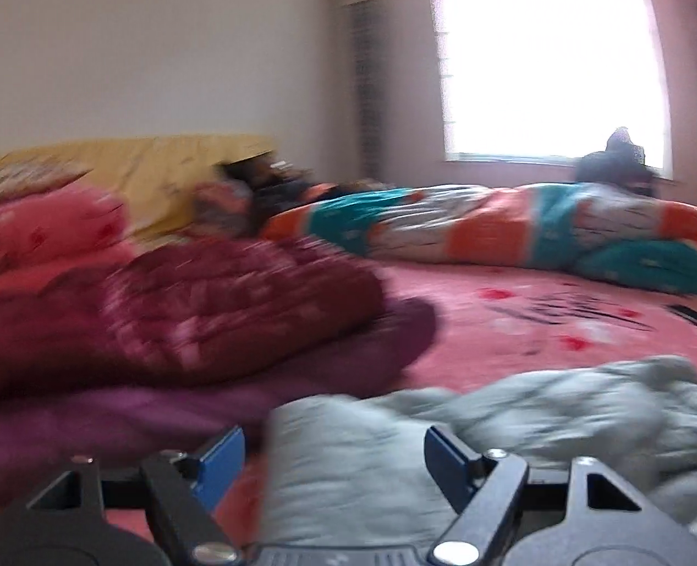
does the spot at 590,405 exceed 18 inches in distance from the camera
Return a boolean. False
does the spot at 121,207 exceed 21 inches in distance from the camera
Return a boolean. True
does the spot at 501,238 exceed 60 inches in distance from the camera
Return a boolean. False
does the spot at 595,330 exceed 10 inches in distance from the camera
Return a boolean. True
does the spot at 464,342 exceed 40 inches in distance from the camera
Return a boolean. False
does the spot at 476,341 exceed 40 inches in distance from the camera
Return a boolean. False
